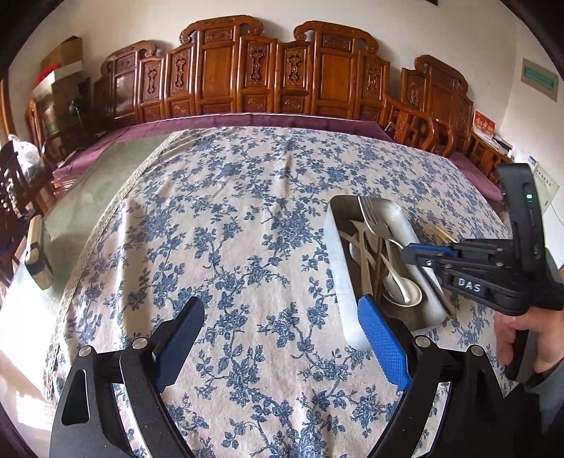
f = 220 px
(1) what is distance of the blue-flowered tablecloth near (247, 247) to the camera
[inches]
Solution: 11.9
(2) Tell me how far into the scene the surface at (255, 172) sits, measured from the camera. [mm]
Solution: 435
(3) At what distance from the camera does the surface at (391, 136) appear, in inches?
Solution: 39.8
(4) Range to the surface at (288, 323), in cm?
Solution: 23.2
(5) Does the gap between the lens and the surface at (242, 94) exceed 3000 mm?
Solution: no
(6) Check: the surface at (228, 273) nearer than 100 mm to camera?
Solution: no
